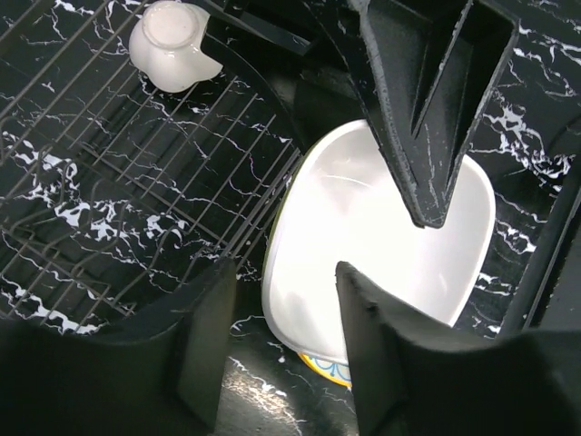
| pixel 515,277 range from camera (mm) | 402 |
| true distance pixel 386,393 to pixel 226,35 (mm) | 163 |
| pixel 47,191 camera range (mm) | 371 |
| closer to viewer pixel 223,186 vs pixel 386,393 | pixel 386,393 |
